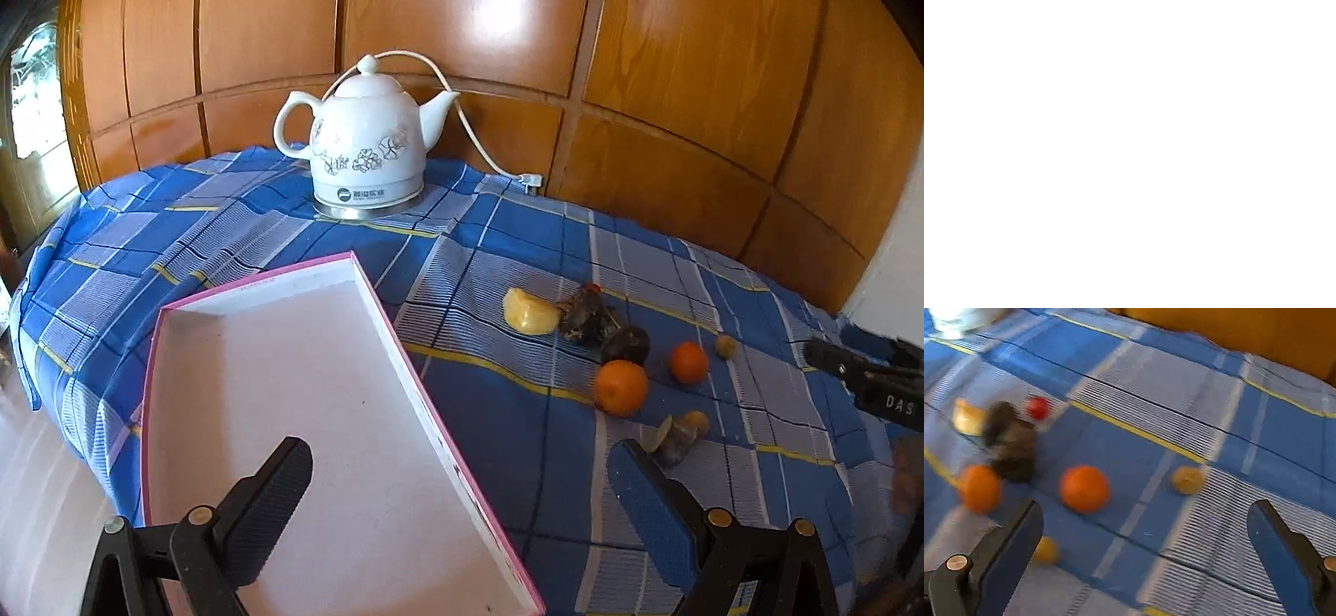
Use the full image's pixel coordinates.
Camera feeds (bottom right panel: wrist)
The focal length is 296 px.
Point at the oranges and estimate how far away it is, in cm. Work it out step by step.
Pixel: (1085, 488)
Endpoints: (1085, 465), (1085, 514)
Apparent size = 514 - 465 = 49 px
Real size ≈ 4.0 cm
Depth = focal length * real size / apparent size = 296 * 4.0 / 49 = 24.2 cm
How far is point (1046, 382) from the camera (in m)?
0.350
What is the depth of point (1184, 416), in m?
0.333
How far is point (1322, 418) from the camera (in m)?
0.350
